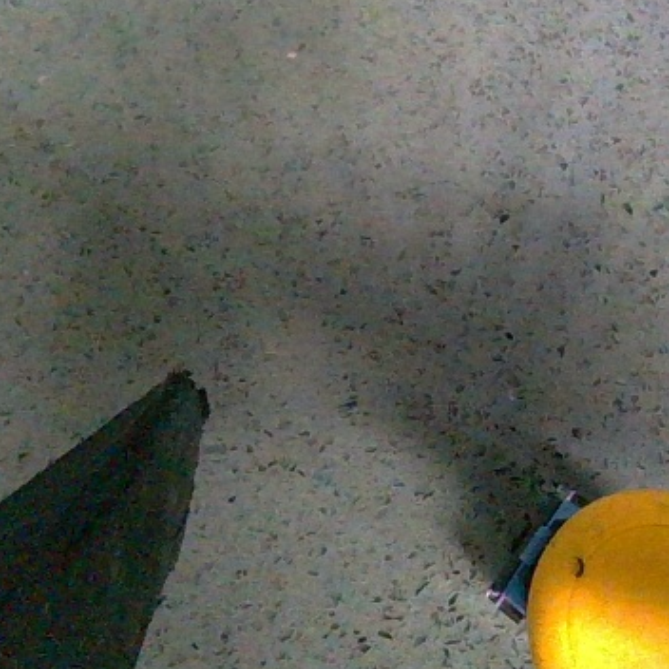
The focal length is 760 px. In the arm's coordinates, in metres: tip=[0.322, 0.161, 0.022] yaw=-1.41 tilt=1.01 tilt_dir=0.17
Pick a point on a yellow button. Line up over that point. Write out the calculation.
Yellow button: at (662, 592)
Going straight down, the gripper lands at: (468, 512)
Error right in the image: about 0.024 m
Error up in the image: about -0.022 m
Image right, in the arm's axes = (cos(yaw), sin(yaw)) = (cos(-1.41), sin(-1.41)) = (0.160, -0.987)
Image up, in the arm's axes = (-sin(yaw), cos(yaw)) = (0.987, 0.160)
Move = error right * image right + error up * image up = 0.024 * (0.160, -0.987) + (-0.022) * (0.987, 0.160) = (-0.018, -0.027) m
Target = tip + move = (0.322, 0.161) + (-0.018, -0.027) = (0.304, 0.134) m
Length of the move = sqrt((-0.018)^2 + (-0.027)^2) = 0.032 m
Lined up before moving (within 0.02 m)? 0.032 >= 0.02, so no
